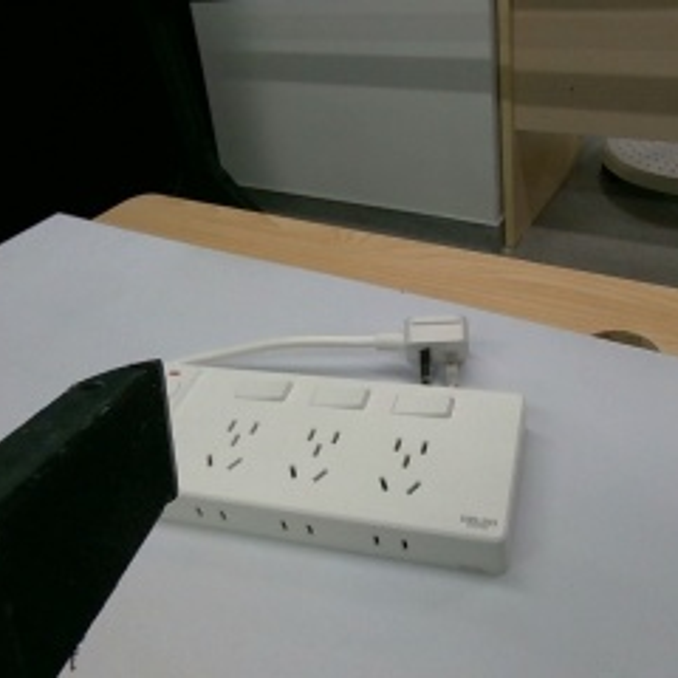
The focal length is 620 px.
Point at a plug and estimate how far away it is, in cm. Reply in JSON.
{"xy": [436, 331], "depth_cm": 33.7}
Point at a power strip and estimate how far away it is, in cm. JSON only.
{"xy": [365, 467], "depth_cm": 27.8}
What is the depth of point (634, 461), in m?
0.294
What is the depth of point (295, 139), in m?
1.728
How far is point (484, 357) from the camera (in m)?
0.367
